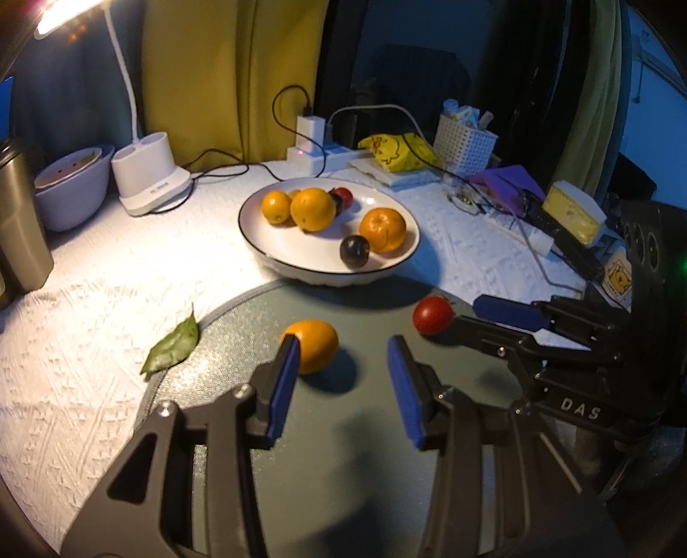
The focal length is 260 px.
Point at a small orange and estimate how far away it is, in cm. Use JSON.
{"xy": [382, 225], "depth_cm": 23.2}
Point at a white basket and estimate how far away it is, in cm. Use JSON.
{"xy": [463, 148], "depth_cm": 41.4}
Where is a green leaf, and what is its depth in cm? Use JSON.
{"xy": [180, 344], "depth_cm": 15.6}
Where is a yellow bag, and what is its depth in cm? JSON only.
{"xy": [390, 150], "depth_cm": 37.1}
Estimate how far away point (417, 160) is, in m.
0.380
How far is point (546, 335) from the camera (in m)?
0.218
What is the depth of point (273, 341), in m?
0.176
